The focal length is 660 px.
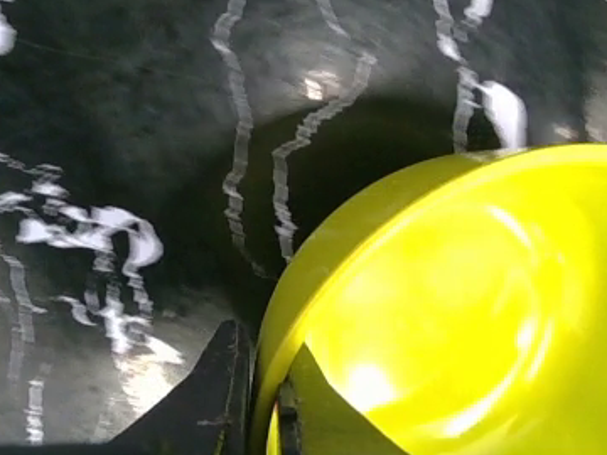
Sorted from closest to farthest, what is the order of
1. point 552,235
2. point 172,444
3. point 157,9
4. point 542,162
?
1. point 172,444
2. point 542,162
3. point 157,9
4. point 552,235

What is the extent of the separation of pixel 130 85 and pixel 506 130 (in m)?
0.095

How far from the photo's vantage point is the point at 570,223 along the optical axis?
16.0 cm

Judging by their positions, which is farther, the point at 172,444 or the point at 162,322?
the point at 162,322

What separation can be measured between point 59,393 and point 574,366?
0.431 ft

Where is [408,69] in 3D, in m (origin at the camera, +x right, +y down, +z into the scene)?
(0.025, -0.038, 0.162)

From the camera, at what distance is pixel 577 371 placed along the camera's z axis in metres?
0.169

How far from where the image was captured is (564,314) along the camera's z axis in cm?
17.2

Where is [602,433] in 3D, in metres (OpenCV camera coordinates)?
(0.074, 0.051, 0.162)

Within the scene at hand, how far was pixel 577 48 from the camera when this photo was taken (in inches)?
6.77

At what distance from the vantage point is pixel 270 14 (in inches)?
5.94

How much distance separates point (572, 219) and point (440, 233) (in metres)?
0.031

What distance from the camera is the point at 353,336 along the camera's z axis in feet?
0.543

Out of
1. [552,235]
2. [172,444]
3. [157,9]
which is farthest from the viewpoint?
[552,235]

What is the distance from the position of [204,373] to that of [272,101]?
0.241ft

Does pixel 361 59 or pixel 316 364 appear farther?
pixel 361 59

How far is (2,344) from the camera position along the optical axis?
0.507ft

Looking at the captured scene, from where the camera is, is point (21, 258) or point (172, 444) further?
point (21, 258)

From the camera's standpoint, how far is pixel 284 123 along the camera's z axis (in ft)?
0.519

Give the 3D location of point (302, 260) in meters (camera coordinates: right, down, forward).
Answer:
(0.000, 0.007, 0.130)

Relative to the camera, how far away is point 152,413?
90 mm

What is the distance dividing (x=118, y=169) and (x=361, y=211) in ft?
0.201

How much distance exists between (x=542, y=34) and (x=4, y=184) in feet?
0.443
